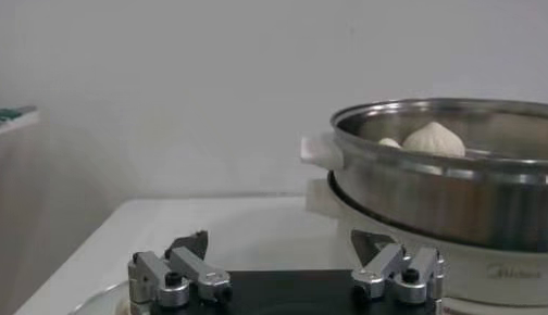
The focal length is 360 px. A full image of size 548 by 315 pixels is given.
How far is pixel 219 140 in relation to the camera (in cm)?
72.6

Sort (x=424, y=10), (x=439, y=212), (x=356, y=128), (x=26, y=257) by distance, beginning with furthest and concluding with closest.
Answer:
(x=26, y=257) > (x=424, y=10) > (x=356, y=128) > (x=439, y=212)

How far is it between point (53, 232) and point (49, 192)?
0.332 feet

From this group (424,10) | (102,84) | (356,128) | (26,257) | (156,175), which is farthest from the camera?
(26,257)

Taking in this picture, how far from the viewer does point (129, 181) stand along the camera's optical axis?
76.0cm

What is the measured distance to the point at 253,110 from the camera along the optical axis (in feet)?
2.310

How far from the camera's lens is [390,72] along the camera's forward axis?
0.671 metres

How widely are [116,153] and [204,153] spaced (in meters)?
0.189

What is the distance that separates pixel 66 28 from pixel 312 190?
57.6cm

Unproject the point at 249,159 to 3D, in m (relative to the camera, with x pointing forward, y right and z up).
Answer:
(0.736, -0.051, -0.003)

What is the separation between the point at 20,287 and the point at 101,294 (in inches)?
22.58

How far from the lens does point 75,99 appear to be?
27.85 inches

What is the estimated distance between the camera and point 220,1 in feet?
2.104

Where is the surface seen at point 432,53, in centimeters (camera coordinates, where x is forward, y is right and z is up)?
(65.8, 28.8, 19.0)

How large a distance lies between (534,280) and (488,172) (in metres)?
0.103

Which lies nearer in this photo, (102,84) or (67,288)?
(67,288)

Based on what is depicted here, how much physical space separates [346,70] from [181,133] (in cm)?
34.8

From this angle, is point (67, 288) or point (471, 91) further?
point (471, 91)

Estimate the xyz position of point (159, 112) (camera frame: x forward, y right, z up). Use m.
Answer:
(0.711, -0.232, 0.091)

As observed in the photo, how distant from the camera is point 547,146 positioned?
0.438 meters

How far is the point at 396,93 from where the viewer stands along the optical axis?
2.242 feet

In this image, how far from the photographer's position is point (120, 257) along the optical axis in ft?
1.804
